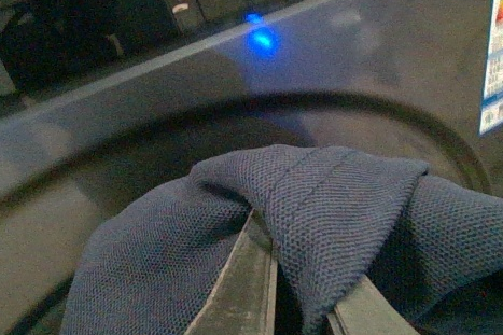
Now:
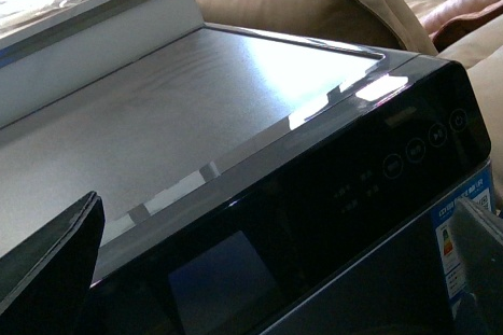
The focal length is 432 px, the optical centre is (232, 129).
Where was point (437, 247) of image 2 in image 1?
[492, 3]
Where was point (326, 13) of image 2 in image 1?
out of view
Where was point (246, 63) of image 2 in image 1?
out of view
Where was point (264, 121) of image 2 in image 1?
out of view
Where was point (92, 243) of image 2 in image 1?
on the gripper
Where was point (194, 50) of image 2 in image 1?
out of view
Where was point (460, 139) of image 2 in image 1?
out of view
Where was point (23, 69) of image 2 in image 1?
out of view
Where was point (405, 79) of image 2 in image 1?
out of view
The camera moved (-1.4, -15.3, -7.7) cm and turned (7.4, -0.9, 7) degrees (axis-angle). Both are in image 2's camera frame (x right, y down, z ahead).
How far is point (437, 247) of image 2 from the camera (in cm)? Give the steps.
Same point in image 1: (492, 3)
Lens distortion: small
With the camera's turn undone = (492, 3) rotated by (-7.4, 0.9, -7) degrees = (479, 31)
Disparity in y = 31 - 247 = -216 px
Pixels from centre = 31 - 129 = -98 px
Depth = (focal length * move down - pixels from centre * move ahead) / disparity = (432 * (-15.3) - (-98) * (-7.7)) / (-216) = (-6609.6 - 754.6) / (-216) = -7364.2 / (-216) = 34.1 cm
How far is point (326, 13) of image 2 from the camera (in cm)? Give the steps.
Same point in image 1: out of view, so can't triangulate
Depth by eye ~ 66.9 cm
